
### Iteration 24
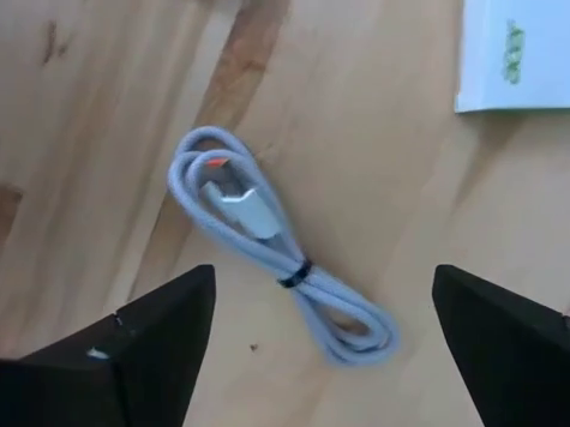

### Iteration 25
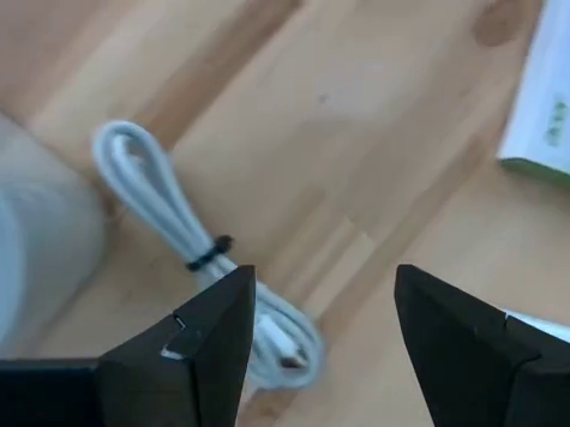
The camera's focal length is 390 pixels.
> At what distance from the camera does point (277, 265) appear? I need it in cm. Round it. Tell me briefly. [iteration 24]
Somewhere near 13 cm.

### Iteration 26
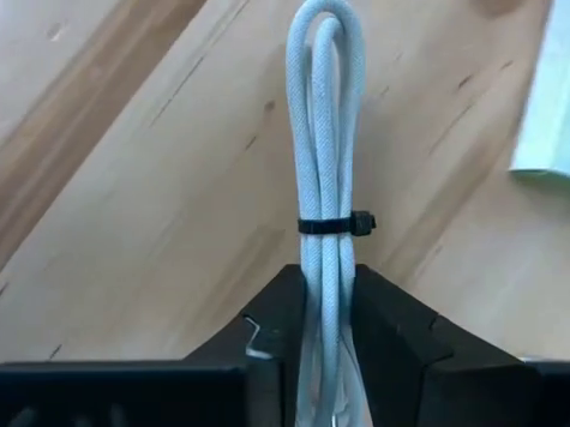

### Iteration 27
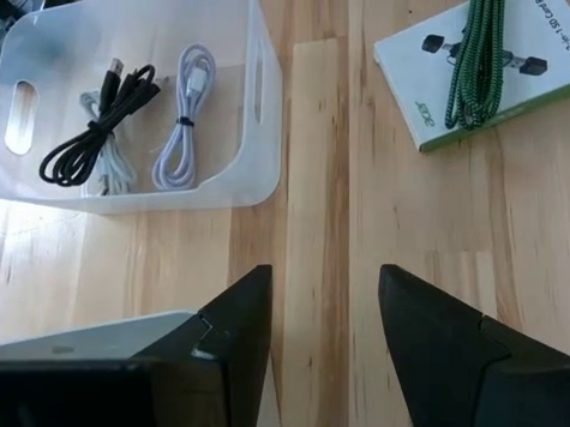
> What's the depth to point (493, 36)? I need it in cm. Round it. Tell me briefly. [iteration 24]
13 cm.

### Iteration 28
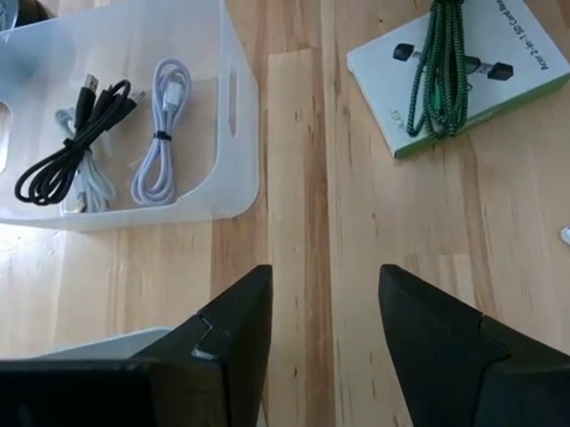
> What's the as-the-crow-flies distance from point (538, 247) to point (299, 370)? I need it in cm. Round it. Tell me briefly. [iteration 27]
Best guess: 17 cm.
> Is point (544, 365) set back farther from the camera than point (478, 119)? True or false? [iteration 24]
false

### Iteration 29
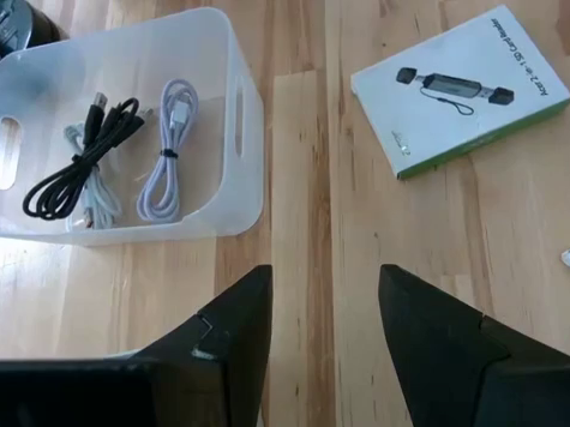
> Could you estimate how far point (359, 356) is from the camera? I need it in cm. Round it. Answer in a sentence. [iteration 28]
Point (359, 356) sits about 24 cm away.
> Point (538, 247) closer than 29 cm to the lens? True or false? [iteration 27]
true
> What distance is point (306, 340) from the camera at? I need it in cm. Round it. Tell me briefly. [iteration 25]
Roughly 15 cm from the viewpoint.
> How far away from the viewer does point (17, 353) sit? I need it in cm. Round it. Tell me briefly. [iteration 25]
Approximately 15 cm.
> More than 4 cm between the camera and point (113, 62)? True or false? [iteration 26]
true
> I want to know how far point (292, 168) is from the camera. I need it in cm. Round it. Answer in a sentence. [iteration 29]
I'd say 30 cm.
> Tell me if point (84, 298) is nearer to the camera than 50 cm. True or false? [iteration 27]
true
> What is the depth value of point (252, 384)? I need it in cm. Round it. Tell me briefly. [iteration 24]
Approximately 16 cm.
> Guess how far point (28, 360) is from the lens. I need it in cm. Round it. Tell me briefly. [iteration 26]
11 cm or so.
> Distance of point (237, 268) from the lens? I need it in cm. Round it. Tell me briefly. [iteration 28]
Close to 28 cm.
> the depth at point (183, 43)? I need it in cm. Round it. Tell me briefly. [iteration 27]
Roughly 35 cm.
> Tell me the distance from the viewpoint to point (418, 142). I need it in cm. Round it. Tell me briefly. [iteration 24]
15 cm.
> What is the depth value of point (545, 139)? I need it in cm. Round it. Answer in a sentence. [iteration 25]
That's 15 cm.
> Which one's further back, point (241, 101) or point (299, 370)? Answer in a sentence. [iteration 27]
Point (241, 101) is further.
